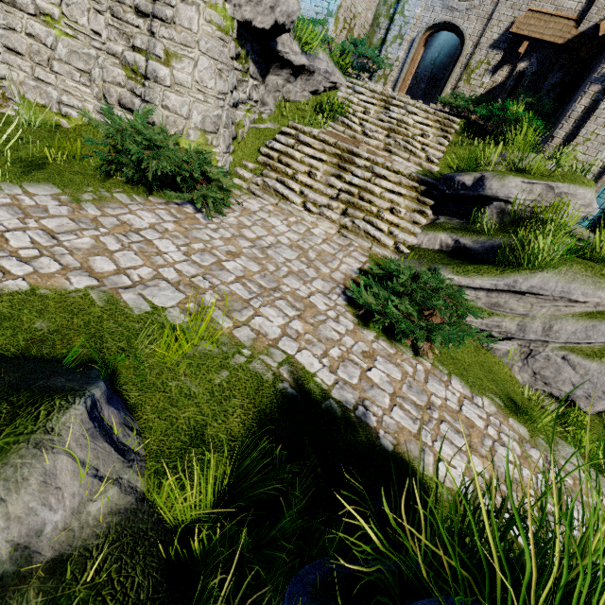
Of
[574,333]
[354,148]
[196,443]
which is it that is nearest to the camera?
[196,443]

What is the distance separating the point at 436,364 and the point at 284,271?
299 cm

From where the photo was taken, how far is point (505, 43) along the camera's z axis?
11.7 metres

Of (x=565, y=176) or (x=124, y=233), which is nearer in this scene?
(x=124, y=233)

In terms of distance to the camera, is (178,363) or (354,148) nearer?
(178,363)

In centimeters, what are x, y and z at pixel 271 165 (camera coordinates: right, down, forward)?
(-81, -362, 802)

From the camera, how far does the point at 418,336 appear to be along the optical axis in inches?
185

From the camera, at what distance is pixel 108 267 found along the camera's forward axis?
373 centimetres

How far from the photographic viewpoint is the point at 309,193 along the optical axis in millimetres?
7535

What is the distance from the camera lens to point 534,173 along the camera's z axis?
22.5 ft

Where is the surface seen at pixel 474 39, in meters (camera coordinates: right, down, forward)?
(6.90, -10.59, 12.16)

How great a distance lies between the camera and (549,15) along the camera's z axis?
11.0m

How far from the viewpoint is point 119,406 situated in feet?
7.61

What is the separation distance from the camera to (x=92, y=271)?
11.7 feet

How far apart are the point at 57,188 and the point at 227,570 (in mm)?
5462

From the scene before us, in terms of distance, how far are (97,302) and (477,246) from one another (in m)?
6.77

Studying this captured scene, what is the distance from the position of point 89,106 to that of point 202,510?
27.6 ft

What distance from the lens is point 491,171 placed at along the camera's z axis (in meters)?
6.91

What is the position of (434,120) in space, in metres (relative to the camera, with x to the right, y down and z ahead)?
(4.67, -6.45, 10.72)

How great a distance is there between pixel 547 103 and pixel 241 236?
12339 millimetres

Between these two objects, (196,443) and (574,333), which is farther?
(574,333)

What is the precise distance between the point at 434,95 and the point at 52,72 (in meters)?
18.7

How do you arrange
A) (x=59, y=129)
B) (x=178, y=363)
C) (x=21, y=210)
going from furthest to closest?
(x=59, y=129) > (x=21, y=210) > (x=178, y=363)
